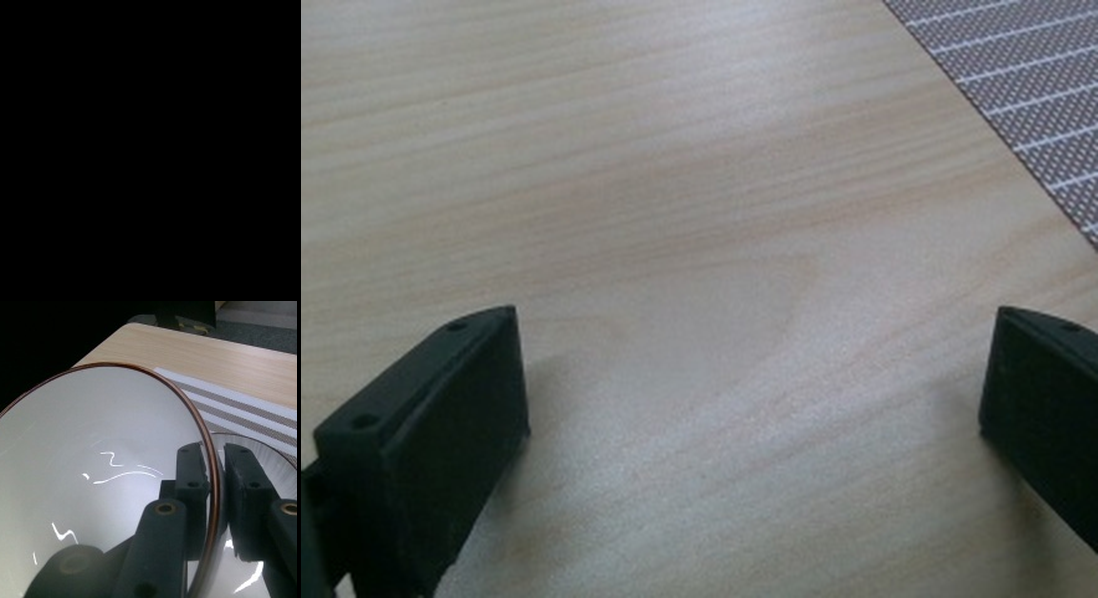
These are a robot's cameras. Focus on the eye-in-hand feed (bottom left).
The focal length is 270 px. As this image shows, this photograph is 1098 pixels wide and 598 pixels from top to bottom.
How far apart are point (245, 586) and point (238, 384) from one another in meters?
0.250

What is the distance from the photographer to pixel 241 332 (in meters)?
1.504

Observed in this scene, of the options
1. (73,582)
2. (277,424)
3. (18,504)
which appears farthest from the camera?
(277,424)

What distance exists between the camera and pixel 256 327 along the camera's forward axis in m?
1.486

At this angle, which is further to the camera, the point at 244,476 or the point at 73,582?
the point at 244,476

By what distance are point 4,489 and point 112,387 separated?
0.096 metres

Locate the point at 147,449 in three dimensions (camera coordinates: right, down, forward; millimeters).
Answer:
(0, 0, 175)

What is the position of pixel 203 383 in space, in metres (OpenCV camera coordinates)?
(0.078, -0.094, 0.378)

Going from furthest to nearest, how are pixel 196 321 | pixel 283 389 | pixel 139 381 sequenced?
pixel 196 321
pixel 283 389
pixel 139 381

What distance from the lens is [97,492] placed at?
0.627ft

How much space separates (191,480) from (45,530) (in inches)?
5.47

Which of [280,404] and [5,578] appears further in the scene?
[280,404]

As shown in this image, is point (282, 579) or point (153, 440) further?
point (153, 440)

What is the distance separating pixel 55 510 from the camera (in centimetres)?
19.0

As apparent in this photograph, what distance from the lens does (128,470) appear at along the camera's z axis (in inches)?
7.33

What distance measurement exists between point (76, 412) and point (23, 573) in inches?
4.00

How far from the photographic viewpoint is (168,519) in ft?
0.215

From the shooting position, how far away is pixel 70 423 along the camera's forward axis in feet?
0.611

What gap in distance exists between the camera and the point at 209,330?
63.94 inches

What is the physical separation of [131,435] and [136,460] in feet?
0.057

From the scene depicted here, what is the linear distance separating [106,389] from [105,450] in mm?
41

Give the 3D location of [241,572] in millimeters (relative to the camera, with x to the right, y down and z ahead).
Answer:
(77, 102, 213)

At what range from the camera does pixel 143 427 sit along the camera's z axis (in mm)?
170
